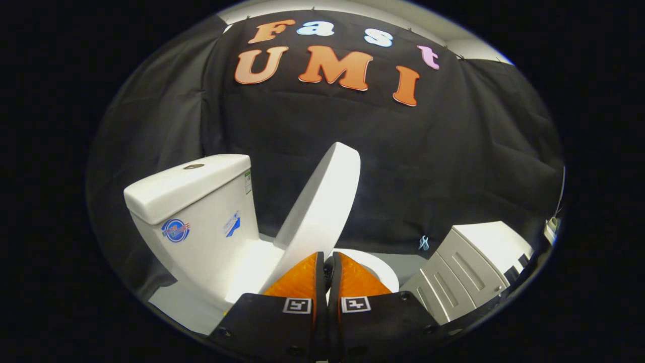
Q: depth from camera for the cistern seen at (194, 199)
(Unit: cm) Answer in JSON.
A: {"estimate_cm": 20.2}
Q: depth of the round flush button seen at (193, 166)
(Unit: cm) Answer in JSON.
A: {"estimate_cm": 26.3}
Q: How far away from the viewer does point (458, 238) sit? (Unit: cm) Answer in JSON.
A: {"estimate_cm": 39.0}
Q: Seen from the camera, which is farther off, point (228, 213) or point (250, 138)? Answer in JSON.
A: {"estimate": "point (250, 138)"}
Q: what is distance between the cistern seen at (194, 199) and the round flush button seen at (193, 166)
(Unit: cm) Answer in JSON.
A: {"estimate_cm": 11.8}
